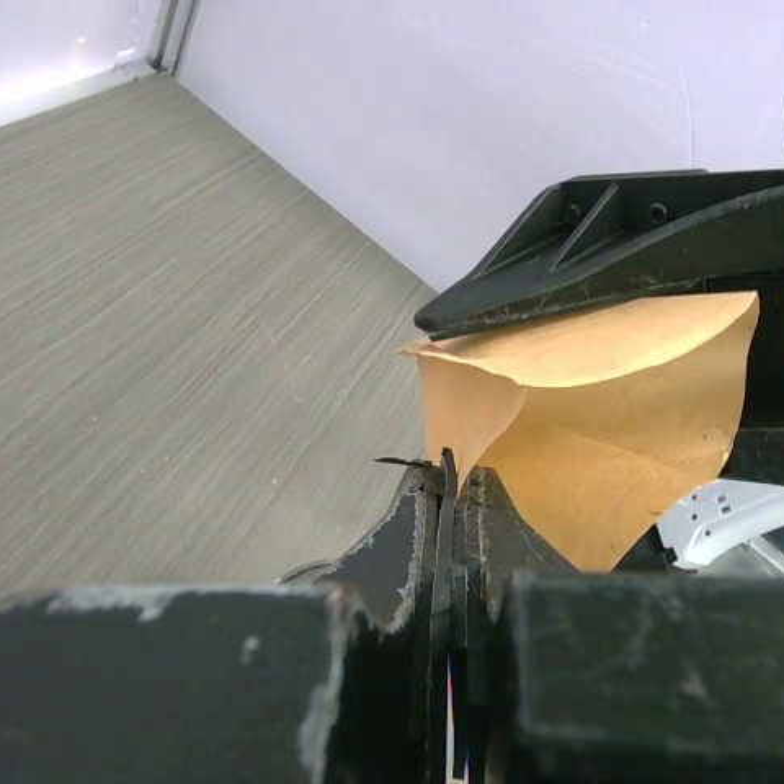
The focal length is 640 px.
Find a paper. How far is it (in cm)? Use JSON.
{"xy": [603, 412], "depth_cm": 15.1}
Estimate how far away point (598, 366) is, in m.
0.150
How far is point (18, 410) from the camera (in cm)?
48.4
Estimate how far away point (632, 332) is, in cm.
16.0
